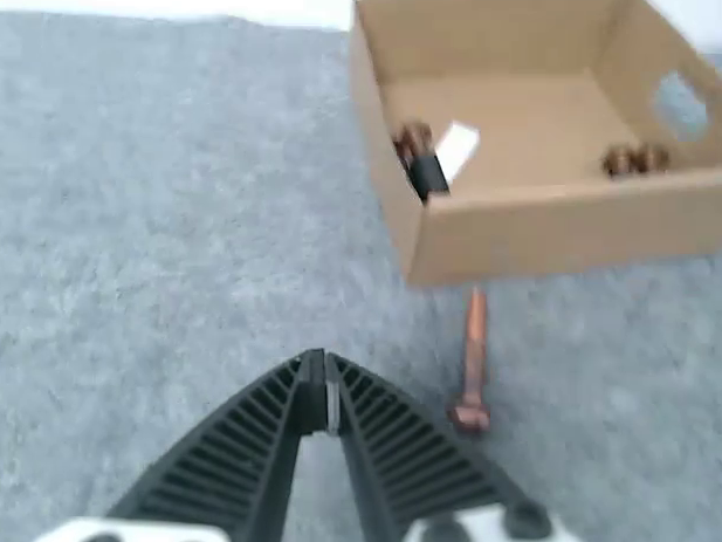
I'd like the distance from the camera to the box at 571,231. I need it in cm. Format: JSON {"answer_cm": 25.2}
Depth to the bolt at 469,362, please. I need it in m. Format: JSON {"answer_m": 0.249}
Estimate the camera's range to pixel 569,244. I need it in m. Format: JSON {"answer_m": 0.260}
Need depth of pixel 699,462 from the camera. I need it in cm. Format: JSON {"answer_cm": 23.5}
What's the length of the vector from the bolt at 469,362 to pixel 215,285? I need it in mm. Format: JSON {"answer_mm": 133}
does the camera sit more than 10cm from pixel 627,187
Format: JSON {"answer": true}
